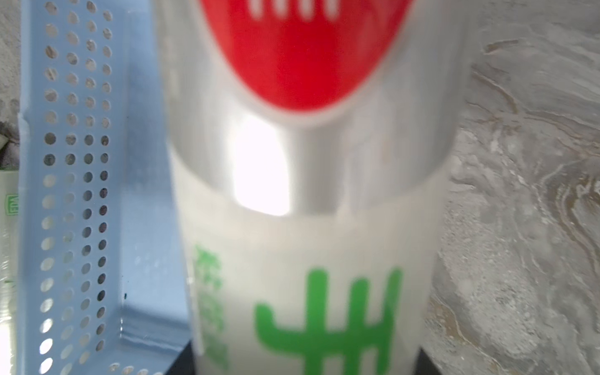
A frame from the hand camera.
**Along the viewing direction, how far away is the surface at (120, 66)? Tell me briefly.**
The surface at (120, 66) is at a depth of 26 cm.

**I want to know how far the surface at (49, 253) is from the camera. Tell me briefly.**
The camera is separated from the surface at (49, 253) by 22 cm.

**please estimate depth for the surface at (516, 173)
Tell me briefly.**
From the viewpoint of this photo, the surface at (516, 173) is 21 cm away.

